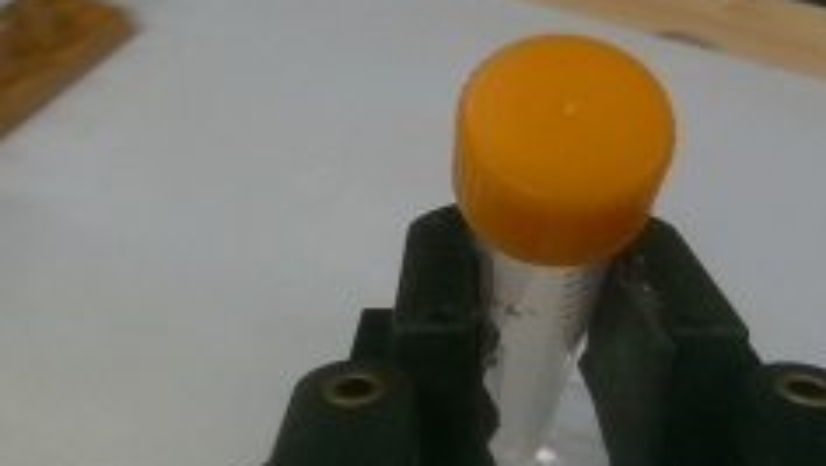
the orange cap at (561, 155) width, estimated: 1.6 cm
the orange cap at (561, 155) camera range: 5.6 cm
